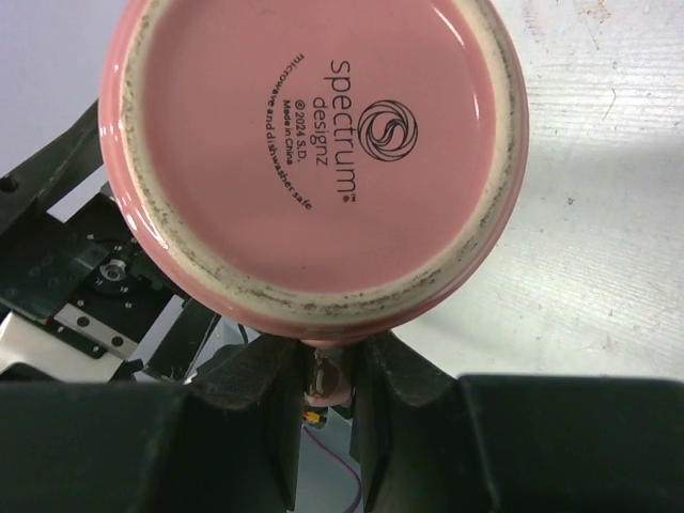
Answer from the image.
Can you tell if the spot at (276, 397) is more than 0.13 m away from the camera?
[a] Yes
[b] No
b

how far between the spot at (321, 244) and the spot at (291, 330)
0.021 m

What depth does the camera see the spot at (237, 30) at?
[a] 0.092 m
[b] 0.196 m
a

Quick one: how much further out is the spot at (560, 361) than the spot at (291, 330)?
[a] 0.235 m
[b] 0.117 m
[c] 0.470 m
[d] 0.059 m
a

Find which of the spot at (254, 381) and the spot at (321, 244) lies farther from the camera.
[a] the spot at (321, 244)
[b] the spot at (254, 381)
a

